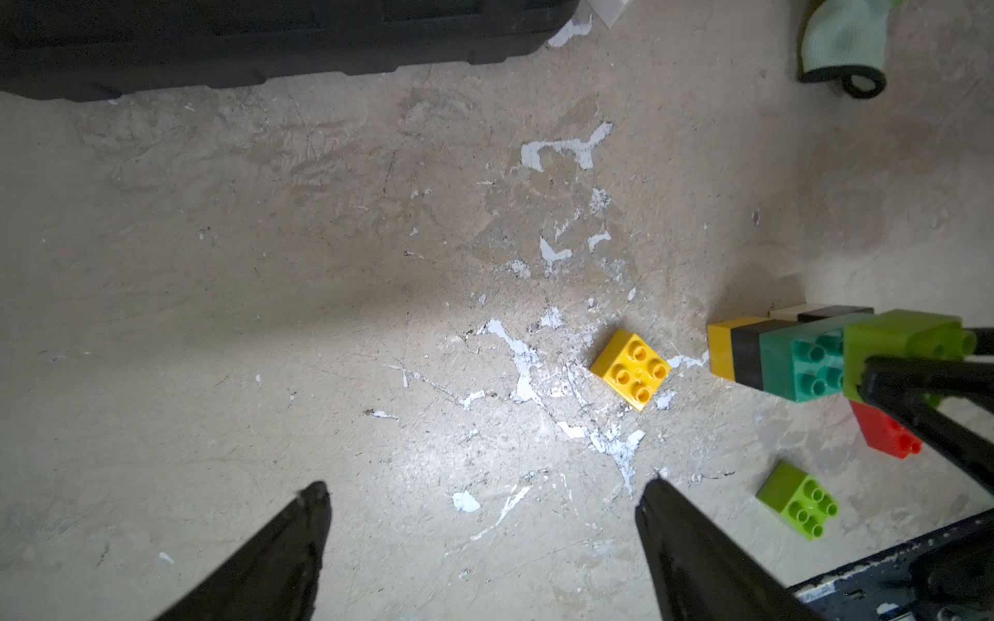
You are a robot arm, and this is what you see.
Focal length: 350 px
**Question:** Sweeping sideways from the photo's centre, which direction gets you to the edge without ever passing the big black plastic tool case at (81,50), right or left?
(a) right
(b) left
**Answer:** a

**Question:** If I tell the robot to shift its gripper rightward in the camera frame, will that help it reach the lime green square brick at (792,492)?
(a) no
(b) yes
**Answer:** b

